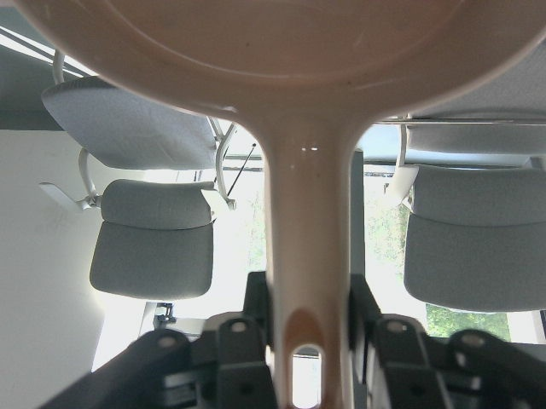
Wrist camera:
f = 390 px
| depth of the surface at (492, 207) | 113.3 cm |
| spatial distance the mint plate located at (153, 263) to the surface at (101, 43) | can't see any mint plate |
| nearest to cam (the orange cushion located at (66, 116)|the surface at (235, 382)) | can't see any orange cushion |
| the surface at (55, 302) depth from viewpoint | 153.0 cm |
